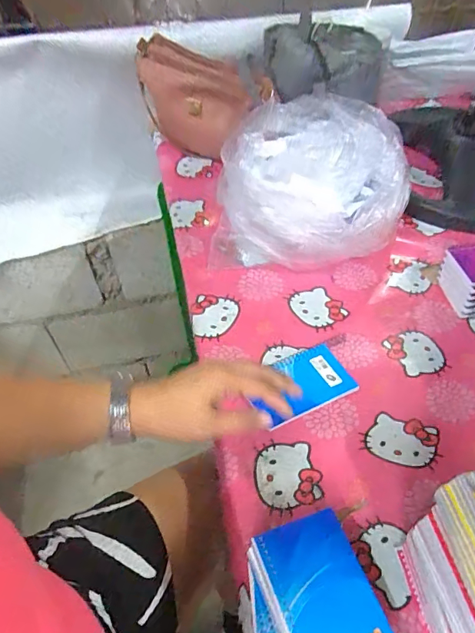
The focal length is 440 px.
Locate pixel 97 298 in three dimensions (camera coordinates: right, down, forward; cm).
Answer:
(-34.3, -1.4, 123.0)

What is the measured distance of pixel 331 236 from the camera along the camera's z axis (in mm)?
649

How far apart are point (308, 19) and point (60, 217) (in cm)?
62.5

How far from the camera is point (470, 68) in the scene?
41.12 inches

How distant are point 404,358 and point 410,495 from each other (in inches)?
7.76

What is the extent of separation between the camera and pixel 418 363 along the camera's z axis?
22.43 inches

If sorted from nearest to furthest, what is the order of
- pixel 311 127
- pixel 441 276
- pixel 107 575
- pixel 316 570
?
pixel 316 570, pixel 107 575, pixel 441 276, pixel 311 127

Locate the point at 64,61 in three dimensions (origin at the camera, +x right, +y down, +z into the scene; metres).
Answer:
(-0.274, -0.396, 0.921)

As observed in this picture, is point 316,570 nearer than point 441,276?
Yes

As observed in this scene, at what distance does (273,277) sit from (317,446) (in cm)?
29.7

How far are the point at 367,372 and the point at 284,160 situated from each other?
14.71 inches

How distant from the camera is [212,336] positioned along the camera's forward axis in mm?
623

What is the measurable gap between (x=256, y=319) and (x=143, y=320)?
2.294 ft

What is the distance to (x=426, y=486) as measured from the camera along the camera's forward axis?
17.50 inches

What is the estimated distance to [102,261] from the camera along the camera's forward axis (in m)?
1.187

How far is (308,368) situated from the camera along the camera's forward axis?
566 mm

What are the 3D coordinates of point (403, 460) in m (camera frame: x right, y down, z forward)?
(0.194, 0.171, 0.469)

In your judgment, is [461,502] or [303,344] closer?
[461,502]

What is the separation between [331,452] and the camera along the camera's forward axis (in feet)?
1.577

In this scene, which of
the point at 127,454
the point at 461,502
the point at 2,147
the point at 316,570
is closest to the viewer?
the point at 461,502

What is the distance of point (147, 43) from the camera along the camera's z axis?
2.856ft

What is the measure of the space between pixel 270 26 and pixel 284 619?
3.001 feet

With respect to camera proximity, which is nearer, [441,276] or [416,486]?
[416,486]
